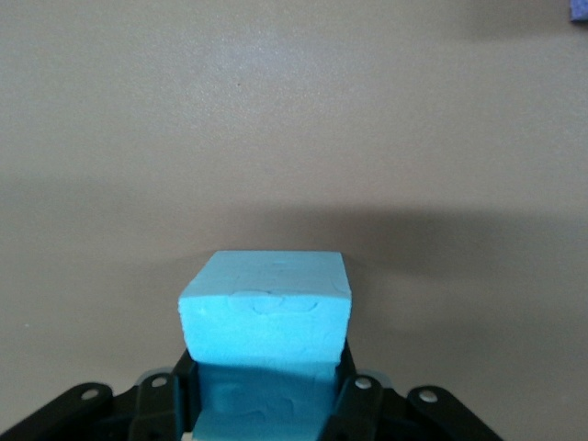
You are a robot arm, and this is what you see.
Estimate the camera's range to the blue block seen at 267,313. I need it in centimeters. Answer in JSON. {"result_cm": 12.5}
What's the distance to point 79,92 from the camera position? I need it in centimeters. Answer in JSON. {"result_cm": 17.9}
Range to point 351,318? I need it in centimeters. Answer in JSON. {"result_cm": 18.5}
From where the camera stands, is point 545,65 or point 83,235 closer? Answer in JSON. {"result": "point 545,65"}
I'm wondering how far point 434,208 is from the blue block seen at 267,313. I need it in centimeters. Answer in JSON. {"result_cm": 9.7}
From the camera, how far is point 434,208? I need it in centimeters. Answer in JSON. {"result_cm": 17.0}
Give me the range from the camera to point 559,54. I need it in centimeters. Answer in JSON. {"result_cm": 15.2}
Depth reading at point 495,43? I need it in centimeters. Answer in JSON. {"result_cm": 15.4}
